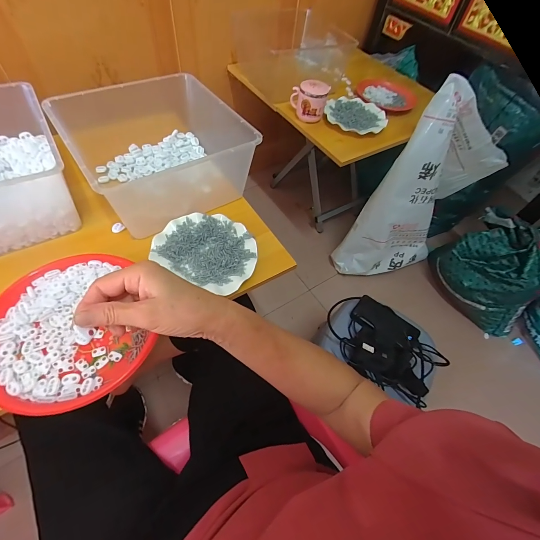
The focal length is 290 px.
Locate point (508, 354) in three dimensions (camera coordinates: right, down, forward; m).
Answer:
(0.798, 0.283, 0.970)

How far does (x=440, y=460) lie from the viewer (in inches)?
8.82

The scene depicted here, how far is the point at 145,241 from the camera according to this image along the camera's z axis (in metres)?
0.536

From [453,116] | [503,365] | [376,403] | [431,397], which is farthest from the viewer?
[431,397]

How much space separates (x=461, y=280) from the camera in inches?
37.88

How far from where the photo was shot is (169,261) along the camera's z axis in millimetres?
509

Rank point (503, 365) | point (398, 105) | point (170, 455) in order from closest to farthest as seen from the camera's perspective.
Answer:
1. point (170, 455)
2. point (398, 105)
3. point (503, 365)

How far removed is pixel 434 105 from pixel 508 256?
49.1 centimetres

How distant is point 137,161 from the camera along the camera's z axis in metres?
0.644

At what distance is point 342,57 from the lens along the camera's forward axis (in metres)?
0.949

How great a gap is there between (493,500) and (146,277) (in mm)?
298

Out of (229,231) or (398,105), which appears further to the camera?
(398,105)

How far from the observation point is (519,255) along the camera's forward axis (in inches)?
32.65

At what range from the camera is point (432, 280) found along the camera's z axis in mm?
1095

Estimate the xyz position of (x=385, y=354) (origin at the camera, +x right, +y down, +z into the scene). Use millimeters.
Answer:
(241, 175, 603)

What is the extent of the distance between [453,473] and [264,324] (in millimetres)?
194

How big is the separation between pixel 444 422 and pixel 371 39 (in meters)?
1.288

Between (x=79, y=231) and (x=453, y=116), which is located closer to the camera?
(x=79, y=231)

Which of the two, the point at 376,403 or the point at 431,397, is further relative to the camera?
the point at 431,397

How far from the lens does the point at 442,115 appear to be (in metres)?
0.687

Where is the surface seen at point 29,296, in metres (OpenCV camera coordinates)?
(-0.368, 0.041, 0.443)

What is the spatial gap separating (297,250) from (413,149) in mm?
588

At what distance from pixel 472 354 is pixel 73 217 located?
1.312 m
